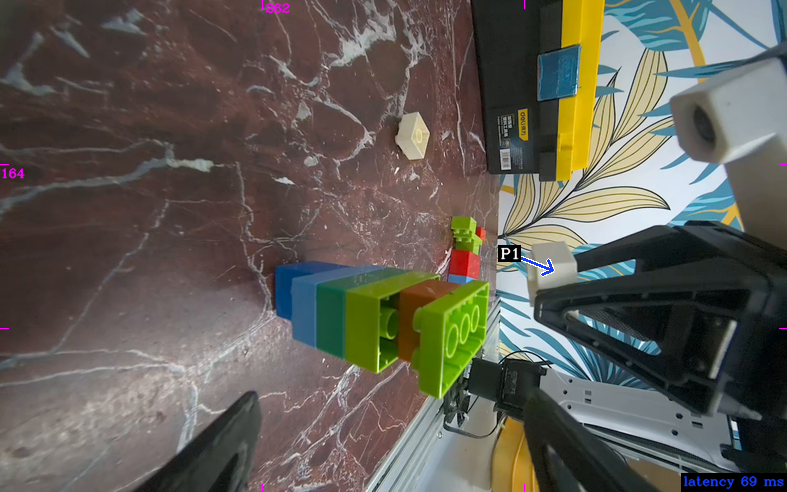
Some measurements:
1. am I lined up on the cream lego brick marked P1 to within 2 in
no
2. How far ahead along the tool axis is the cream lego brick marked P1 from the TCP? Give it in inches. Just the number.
2.5
